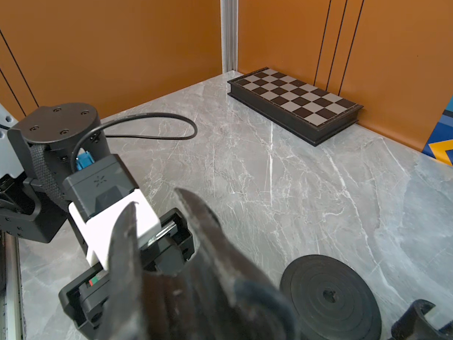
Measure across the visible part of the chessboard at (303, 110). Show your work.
True span ≈ 32.5 cm
Endpoints: (229, 80), (344, 128)
Span in pixels = √((344 - 229)² + (128 - 80)²) = 125 px
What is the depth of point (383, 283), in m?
0.322
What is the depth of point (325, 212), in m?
0.411
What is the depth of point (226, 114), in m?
0.667
